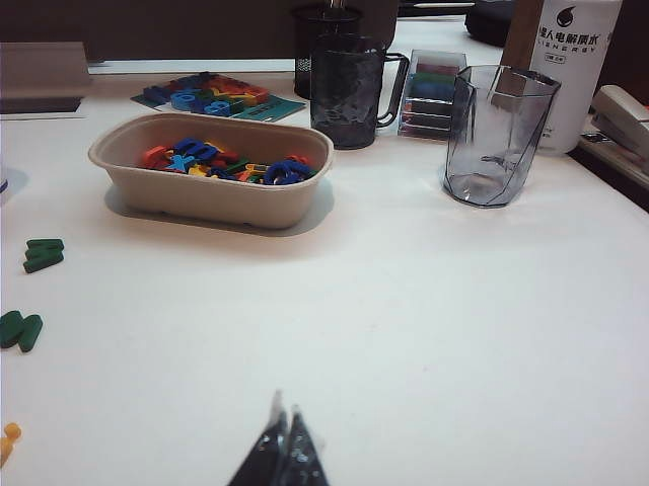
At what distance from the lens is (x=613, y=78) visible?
55.9cm

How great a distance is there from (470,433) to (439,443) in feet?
0.056

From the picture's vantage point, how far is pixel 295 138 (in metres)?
0.408

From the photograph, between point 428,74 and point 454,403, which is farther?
point 428,74

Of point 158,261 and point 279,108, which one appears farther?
point 279,108

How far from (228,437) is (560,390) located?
179 mm

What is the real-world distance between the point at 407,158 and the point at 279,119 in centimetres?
16.5

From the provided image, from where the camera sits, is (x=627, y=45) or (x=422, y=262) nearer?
(x=422, y=262)

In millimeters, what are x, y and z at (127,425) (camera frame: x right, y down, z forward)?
(-100, 91, 228)

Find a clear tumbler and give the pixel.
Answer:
[497,133]

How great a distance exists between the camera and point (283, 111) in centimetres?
56.0

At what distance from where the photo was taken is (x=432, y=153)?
490 mm

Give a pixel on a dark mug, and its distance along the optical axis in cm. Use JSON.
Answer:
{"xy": [350, 91], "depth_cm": 45.1}

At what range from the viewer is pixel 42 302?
0.956 ft

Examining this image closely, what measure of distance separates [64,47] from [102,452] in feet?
1.758

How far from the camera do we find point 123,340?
0.269 m

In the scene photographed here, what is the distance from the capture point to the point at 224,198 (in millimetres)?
338

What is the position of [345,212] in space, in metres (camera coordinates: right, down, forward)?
(0.013, -0.025, 0.390)

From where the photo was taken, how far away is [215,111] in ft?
1.712
